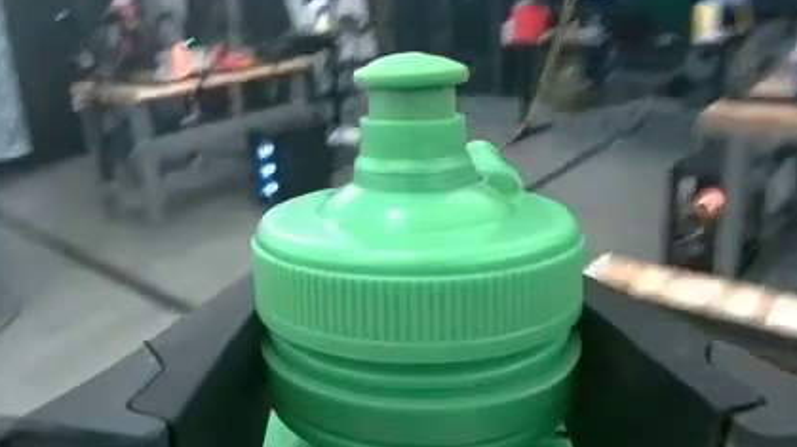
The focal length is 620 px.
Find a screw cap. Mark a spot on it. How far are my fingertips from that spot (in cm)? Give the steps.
Where the fingertips would meet: pixel (414, 294), depth ≈ 11.0 cm
Screw cap: pixel (415, 286), depth ≈ 7.2 cm
Forward = object depth − fingertip depth = 7.2 − 11.0 = -3.8 cm
Right of the fingertips ≈ -0.3 cm
Down from the fingertips ≈ -0.7 cm
Total distance = √(forward² + right² + down²) = √((-3.8)² + (-0.3)² + (-0.7)²) = 3.9 cm
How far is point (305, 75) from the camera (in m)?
3.687
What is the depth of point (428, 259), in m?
0.073
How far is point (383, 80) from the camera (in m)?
0.081
